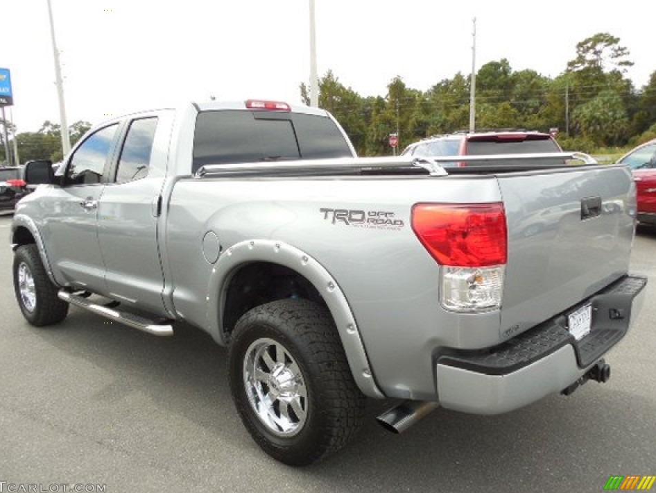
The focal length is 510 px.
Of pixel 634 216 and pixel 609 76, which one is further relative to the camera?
pixel 609 76

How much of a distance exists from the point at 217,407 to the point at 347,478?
1.12m

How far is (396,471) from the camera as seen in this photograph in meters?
2.60

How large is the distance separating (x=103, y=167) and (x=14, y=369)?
1.75m

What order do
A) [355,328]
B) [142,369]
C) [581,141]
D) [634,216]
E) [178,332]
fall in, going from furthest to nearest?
[581,141], [178,332], [142,369], [634,216], [355,328]

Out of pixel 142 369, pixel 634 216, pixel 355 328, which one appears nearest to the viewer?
pixel 355 328

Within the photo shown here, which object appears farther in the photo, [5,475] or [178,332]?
[178,332]

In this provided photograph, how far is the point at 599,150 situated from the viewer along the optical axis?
188ft

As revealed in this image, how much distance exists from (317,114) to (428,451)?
2.78 meters

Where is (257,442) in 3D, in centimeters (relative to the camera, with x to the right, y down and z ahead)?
(-38, 105, 273)

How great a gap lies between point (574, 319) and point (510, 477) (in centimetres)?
84

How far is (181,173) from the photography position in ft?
10.6

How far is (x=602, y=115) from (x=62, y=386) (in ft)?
233

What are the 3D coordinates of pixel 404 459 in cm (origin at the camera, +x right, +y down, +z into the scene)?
(40, 112, 270)

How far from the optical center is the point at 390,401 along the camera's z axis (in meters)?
3.39

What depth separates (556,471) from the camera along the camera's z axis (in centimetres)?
256

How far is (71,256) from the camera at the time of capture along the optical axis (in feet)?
13.9

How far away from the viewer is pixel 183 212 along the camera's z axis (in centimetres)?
305

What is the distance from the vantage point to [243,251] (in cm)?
262

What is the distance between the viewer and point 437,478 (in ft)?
8.34

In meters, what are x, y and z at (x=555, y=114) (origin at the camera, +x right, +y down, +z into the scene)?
(30.79, -17.93, 69.44)

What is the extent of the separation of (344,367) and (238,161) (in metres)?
1.78

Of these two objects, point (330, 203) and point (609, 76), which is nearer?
point (330, 203)
